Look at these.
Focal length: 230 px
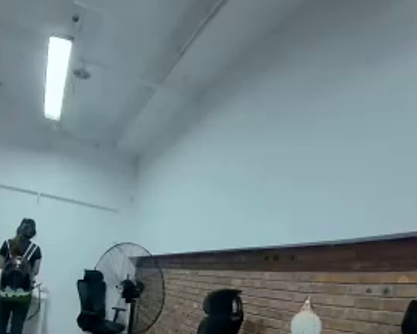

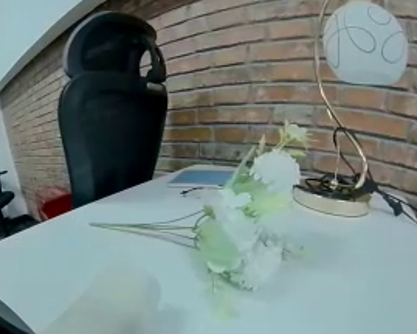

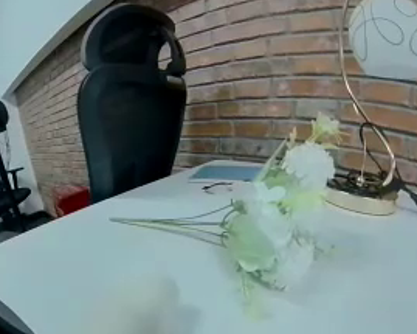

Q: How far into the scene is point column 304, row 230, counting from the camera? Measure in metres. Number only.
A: 0.22
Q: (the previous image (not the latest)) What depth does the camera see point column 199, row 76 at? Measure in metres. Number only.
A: 0.83
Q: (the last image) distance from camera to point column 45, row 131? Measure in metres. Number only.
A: 1.70
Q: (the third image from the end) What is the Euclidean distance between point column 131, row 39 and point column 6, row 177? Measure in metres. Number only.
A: 2.40
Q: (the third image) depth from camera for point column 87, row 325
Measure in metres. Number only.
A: 0.15
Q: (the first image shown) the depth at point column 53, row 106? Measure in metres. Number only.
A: 2.36
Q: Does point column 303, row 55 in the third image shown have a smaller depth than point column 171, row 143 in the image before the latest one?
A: Yep.
